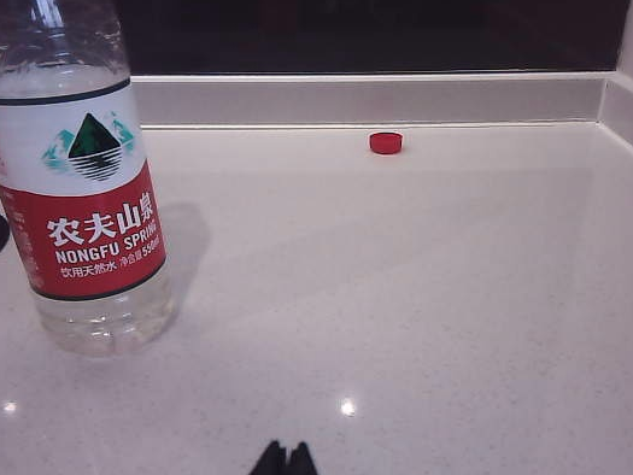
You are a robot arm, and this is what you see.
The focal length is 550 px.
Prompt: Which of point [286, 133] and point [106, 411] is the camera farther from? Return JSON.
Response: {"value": "point [286, 133]"}

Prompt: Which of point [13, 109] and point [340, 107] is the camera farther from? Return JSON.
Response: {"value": "point [340, 107]"}

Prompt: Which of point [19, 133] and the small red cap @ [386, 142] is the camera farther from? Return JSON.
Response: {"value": "small red cap @ [386, 142]"}

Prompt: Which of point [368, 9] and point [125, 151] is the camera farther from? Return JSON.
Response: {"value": "point [368, 9]"}

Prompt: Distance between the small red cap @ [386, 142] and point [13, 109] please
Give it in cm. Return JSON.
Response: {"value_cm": 38.0}

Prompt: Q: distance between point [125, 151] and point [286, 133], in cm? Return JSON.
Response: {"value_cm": 38.6}

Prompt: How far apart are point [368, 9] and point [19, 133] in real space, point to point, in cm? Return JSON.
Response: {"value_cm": 47.7}

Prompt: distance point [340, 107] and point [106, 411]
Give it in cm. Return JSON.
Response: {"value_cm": 46.4}

